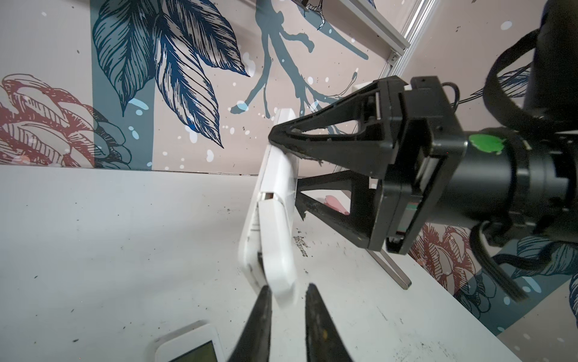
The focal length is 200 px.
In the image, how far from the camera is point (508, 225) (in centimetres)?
10.4

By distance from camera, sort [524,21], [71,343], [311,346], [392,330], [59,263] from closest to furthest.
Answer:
[311,346] < [71,343] < [59,263] < [392,330] < [524,21]

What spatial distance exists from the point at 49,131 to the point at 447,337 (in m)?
0.710

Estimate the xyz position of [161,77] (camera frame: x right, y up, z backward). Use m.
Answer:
(-0.228, 0.166, -0.368)

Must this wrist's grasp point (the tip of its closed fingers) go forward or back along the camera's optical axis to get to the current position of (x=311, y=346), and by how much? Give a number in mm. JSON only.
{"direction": "back", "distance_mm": 28}

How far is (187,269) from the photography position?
261 millimetres

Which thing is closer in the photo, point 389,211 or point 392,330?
point 389,211

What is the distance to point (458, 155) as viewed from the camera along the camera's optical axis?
8.7 cm

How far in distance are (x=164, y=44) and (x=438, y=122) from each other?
1.385 ft

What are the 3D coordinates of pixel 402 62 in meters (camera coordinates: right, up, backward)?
(0.330, 0.303, -0.580)

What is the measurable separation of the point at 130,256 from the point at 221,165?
0.285 m

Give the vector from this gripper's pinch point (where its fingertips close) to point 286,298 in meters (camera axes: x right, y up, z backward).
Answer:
(0.000, -0.002, -0.001)

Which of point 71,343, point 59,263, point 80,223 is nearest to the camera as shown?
point 71,343

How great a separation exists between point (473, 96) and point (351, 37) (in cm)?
30.8

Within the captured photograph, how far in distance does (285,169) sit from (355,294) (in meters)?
0.291

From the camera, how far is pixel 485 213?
110mm

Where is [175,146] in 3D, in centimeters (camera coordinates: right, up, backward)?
(-23.9, 6.0, -43.2)

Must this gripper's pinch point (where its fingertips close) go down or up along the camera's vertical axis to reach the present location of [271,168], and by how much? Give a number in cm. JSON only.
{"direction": "up", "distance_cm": 5.6}

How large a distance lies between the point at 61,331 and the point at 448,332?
0.503 m

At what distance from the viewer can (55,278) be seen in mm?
204

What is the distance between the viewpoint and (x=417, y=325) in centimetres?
32.6

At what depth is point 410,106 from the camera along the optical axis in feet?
0.349

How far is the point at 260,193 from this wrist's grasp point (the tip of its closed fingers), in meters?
0.049

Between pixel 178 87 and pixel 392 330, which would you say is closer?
pixel 392 330

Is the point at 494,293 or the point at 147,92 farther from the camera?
the point at 494,293

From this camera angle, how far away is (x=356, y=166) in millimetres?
109

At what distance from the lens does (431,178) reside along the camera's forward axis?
102 millimetres
